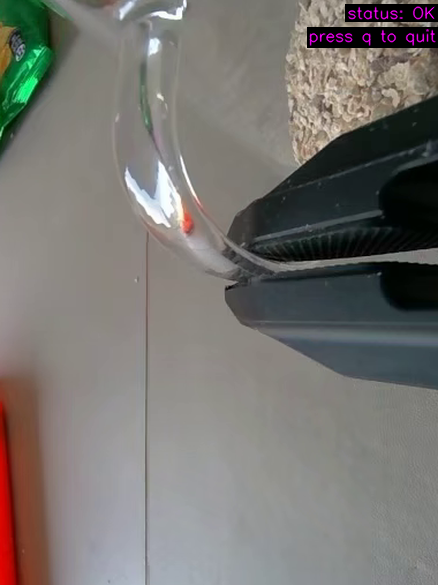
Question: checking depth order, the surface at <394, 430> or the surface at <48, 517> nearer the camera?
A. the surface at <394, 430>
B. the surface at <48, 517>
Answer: A

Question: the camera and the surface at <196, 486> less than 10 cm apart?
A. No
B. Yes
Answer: A

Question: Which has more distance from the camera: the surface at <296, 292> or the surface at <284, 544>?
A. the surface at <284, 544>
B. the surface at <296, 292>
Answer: A

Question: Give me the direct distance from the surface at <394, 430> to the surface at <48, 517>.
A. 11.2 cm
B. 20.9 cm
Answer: B

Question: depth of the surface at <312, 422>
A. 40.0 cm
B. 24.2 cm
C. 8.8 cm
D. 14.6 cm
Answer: D

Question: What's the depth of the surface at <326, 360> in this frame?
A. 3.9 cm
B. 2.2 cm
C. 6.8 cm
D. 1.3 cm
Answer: C

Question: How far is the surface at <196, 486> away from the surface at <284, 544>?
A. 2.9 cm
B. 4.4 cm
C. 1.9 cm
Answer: B

